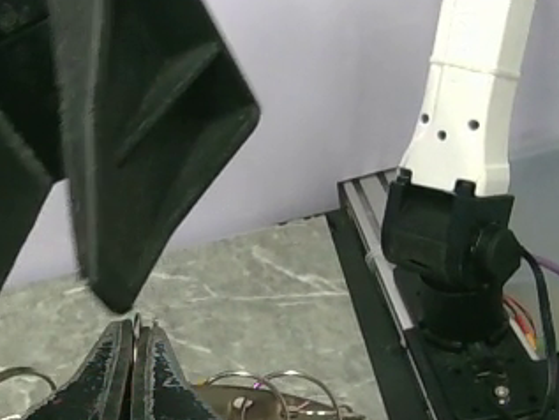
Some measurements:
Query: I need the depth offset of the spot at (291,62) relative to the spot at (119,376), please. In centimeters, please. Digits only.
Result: 66.1
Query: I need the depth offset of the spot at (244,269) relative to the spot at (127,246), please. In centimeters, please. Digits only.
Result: 58.8
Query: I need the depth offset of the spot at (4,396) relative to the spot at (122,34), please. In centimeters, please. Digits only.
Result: 46.4
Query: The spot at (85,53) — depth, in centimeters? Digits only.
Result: 15.4
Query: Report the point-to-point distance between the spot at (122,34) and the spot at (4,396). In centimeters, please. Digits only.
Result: 56.4
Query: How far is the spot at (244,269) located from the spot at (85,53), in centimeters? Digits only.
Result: 59.8
